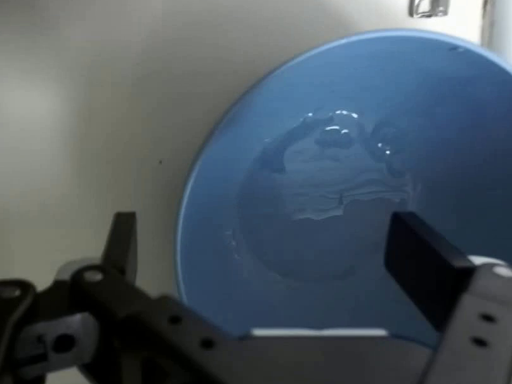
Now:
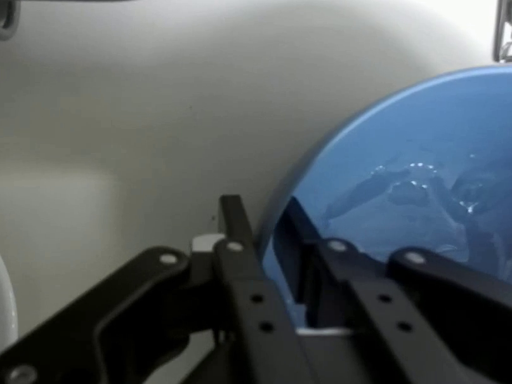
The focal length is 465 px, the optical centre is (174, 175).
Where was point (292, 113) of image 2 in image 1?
[229, 66]
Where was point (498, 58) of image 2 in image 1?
[412, 13]
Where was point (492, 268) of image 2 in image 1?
[400, 199]
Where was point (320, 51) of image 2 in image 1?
[252, 8]
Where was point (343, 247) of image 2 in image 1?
on the gripper
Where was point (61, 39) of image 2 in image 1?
[15, 1]
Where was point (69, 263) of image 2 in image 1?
[35, 204]
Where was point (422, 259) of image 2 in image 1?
on the gripper
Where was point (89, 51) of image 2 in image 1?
[42, 13]
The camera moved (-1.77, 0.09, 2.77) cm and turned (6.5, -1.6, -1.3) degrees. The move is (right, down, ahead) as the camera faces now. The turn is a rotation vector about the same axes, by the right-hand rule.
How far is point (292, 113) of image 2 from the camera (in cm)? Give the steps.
Same point in image 1: (229, 66)
Lens distortion: small
Corrected for the turn = (229, 66) rotated by (-6.5, 1.6, 1.3) degrees = (243, 122)
Shift in x = 243 - 292 = -49 px
Pixels from centre = 243 - 174 = 69 px
Depth = (focal length × move right - pixels from centre × move ahead) / shift = (465 × (-1.77) - 69 × 2.77) / (-49) = (-823.05 - 191.13) / (-49) = -1014.18 / (-49) = 20.7 cm
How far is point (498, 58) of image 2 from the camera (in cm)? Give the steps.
Same point in image 1: (412, 13)
Lens distortion: small
Corrected for the turn = (412, 13) rotated by (-6.5, 1.6, 1.3) degrees = (424, 74)
Shift in x = 424 - 498 = -74 px
Pixels from centre = 424 - 174 = 250 px
Depth = (focal length × move right - pixels from centre × move ahead) / shift = (465 × (-1.77) - 250 × 2.77) / (-74) = (-823.05 - 692.5) / (-74) = -1515.55 / (-74) = 20.5 cm
